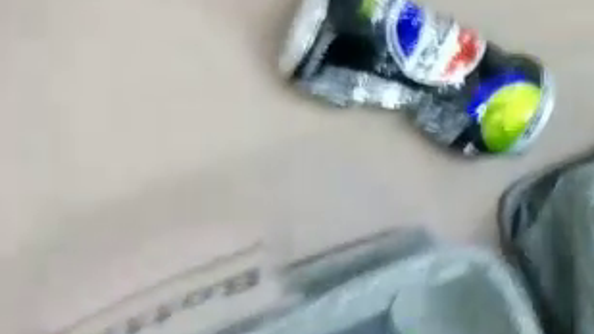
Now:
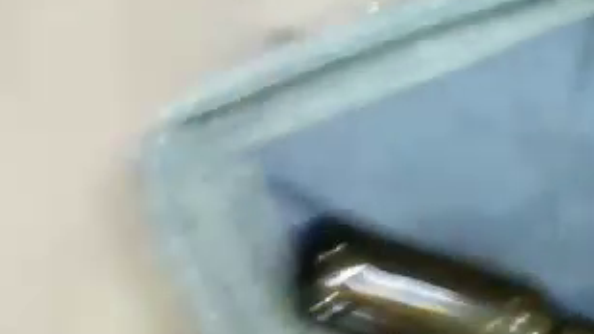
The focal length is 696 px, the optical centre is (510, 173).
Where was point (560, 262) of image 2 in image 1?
out of view
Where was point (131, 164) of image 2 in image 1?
out of view
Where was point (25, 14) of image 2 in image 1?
out of view
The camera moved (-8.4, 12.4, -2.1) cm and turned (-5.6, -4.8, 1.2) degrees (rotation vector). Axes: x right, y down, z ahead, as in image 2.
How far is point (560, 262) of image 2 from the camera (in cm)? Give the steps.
Match in image 1: out of view, so can't triangulate
Depth ~ 38.1 cm
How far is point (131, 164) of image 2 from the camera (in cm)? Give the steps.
Match in image 1: out of view, so can't triangulate
Depth ~ 30.4 cm
